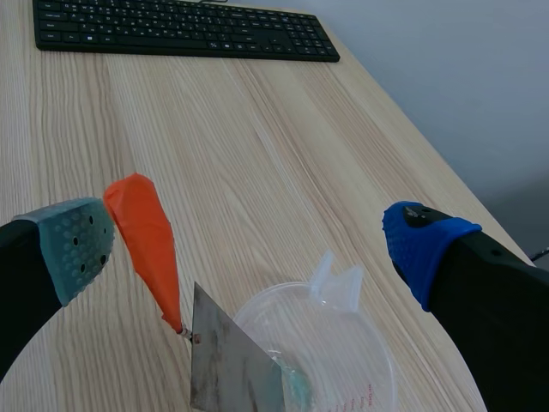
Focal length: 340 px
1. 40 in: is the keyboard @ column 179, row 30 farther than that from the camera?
Nope.
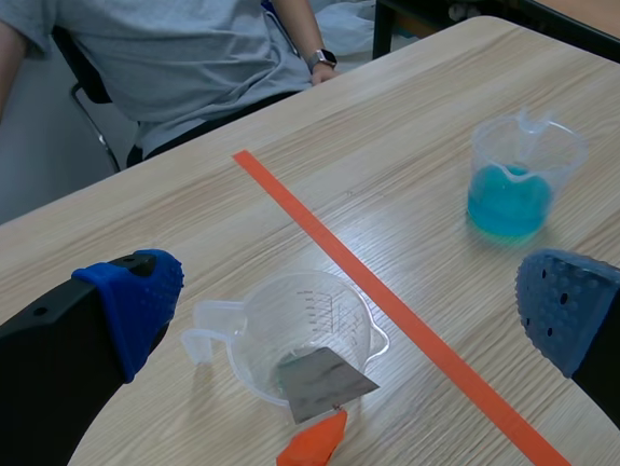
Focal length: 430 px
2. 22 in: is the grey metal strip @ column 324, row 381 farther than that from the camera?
Nope.
